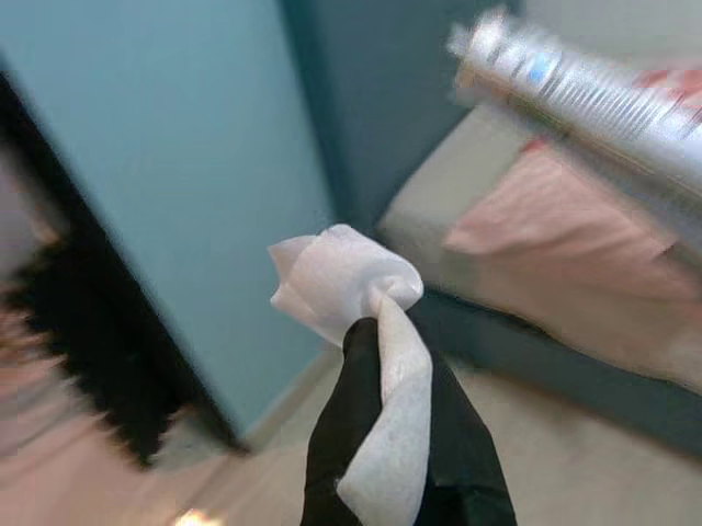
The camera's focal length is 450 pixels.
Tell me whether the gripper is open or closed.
The gripper is closed, pinching something between its jaws.

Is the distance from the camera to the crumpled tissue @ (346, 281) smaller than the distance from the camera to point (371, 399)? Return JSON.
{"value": false}

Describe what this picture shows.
Black gripper fingers hold a crumpled white tissue or cloth in a tilted, blurry room with blue-green walls, a bed-like surface with pink fabric on it, and a shiny silvery object at the upper right.

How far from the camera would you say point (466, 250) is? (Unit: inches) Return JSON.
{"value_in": 27.0}

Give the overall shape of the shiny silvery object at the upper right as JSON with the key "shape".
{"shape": "cylindrical"}

